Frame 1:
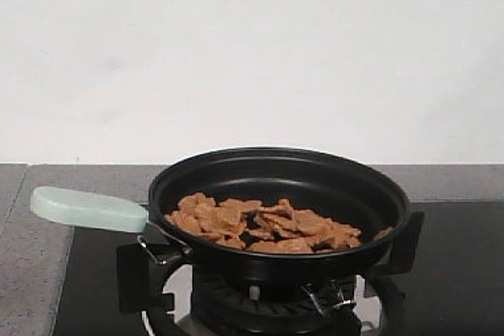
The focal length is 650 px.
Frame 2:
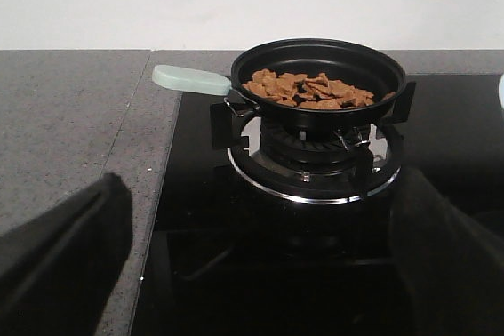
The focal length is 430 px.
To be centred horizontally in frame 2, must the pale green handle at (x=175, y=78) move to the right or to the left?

Right

